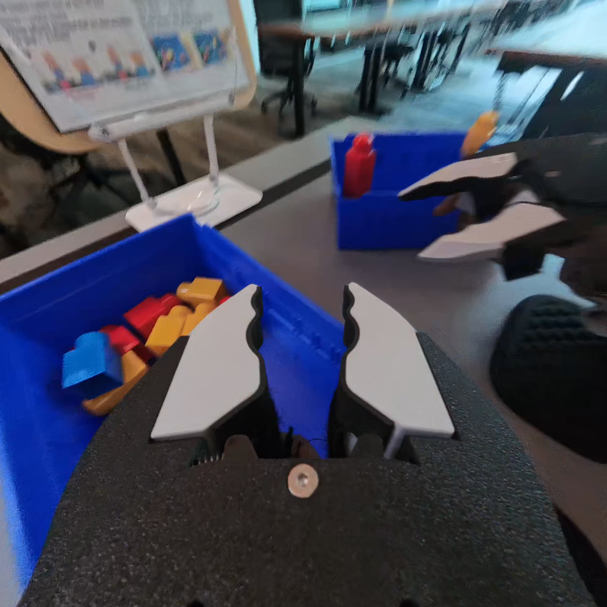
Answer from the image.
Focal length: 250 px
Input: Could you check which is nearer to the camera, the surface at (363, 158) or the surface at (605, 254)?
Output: the surface at (605, 254)
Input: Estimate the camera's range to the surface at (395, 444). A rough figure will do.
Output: 0.06 meters
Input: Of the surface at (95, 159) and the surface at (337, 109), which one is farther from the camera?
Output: the surface at (337, 109)
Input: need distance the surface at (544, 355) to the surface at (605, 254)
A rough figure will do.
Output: 0.11 meters
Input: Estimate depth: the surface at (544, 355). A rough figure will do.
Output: 0.27 meters
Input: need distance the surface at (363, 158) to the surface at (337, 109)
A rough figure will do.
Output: 3.41 meters
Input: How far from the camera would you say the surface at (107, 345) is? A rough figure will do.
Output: 0.25 meters
